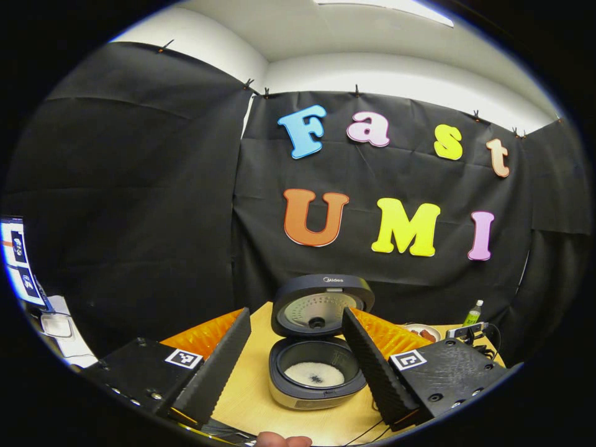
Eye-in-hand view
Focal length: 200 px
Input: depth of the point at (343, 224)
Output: 901 mm
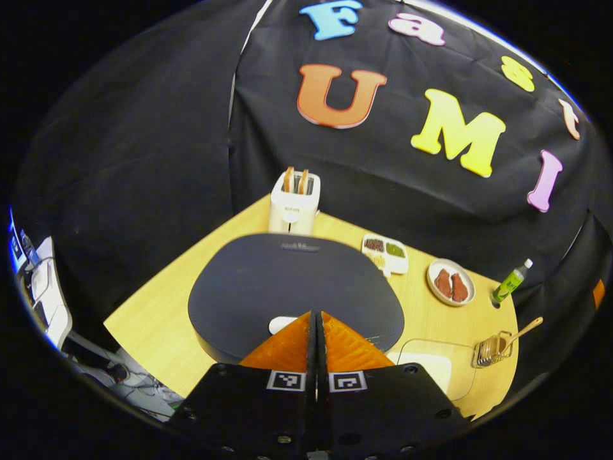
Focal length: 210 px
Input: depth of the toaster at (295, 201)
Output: 446 mm
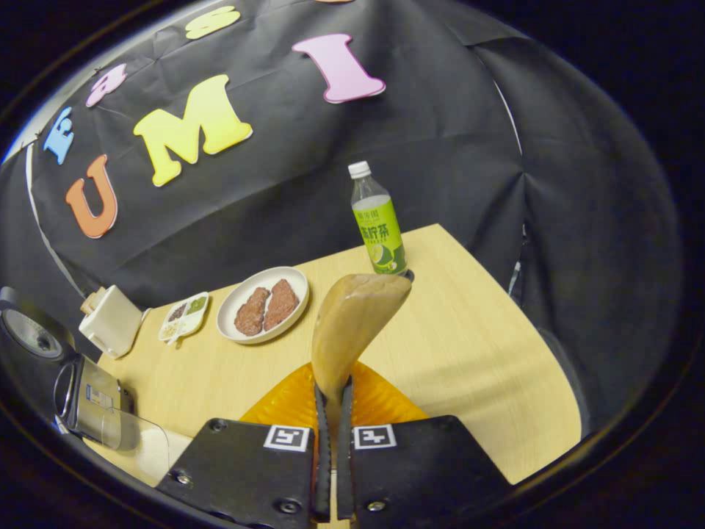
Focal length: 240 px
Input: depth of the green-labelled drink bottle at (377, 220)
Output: 317 mm
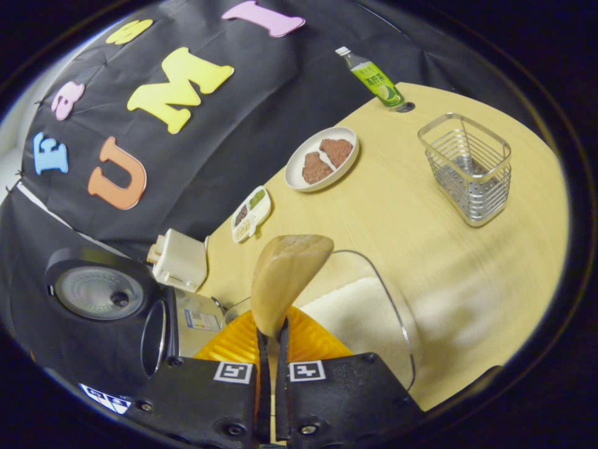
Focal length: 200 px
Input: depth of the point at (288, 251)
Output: 87 mm
